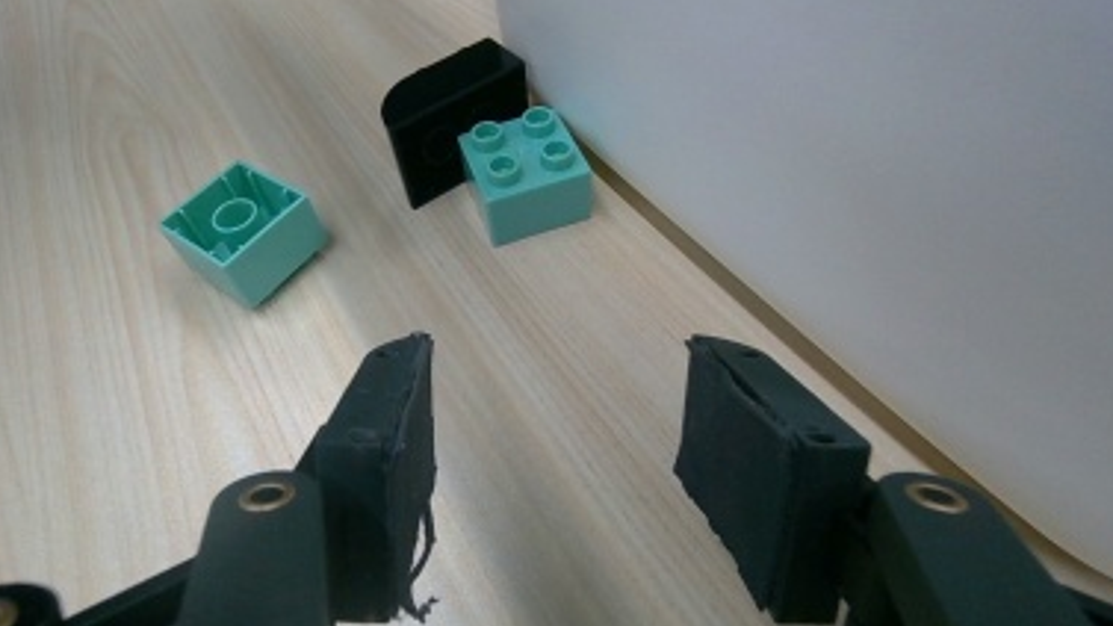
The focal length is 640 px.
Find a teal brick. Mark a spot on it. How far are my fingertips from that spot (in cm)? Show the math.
Where the fingertips would meet: at (554, 379), depth: about 11.2 cm
Teal brick: at (246, 231), depth: about 17.9 cm
Forward = object depth - fingertip depth = 17.9 - 11.2 = 6.7 cm
Right of the fingertips: about -8.1 cm
Down from the fingertips: about -3.7 cm
Straight-line distance = sqrt(forward^2 + right^2 + down^2) = sqrt(6.7^2 + (-8.1)^2 + (-3.7)^2) = 11.1 cm
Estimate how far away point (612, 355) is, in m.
0.167
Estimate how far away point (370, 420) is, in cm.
6.9
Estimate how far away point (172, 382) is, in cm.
17.7
